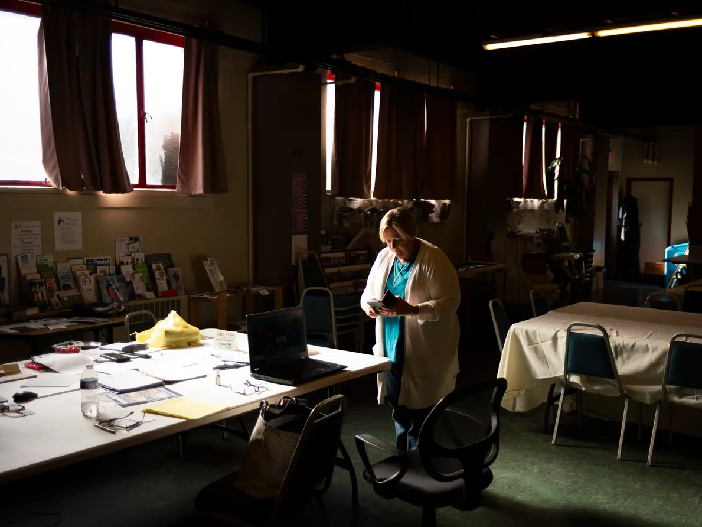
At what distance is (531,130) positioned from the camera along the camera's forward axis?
38.0 feet

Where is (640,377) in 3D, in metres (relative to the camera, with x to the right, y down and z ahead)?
(1.87, 0.74, 4.29)

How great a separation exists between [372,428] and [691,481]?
2.05 m

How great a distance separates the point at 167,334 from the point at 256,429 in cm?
152

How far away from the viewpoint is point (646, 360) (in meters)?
4.24

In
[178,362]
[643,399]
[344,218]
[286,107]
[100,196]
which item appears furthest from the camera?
[344,218]

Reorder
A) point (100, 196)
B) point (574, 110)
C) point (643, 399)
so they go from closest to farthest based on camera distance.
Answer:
point (643, 399), point (100, 196), point (574, 110)

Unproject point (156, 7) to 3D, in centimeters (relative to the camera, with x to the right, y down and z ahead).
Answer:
(-169, -222, 577)

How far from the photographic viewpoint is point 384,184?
8.24m

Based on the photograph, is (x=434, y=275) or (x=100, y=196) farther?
(x=100, y=196)

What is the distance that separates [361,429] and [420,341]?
55.2 inches

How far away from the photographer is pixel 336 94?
754 cm

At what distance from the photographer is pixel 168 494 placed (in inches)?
146

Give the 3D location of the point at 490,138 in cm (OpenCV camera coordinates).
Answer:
(211, -189, 1005)

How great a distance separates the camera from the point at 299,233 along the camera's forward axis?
6.97 metres

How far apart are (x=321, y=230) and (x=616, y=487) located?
4.66 meters

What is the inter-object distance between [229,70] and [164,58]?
0.69 m

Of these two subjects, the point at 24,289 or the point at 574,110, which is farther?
the point at 574,110

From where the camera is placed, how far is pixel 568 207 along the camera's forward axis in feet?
38.5

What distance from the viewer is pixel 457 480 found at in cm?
266

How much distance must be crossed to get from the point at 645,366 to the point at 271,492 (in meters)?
2.80

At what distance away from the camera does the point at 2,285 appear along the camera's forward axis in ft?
15.8

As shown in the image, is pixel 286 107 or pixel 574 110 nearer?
pixel 286 107
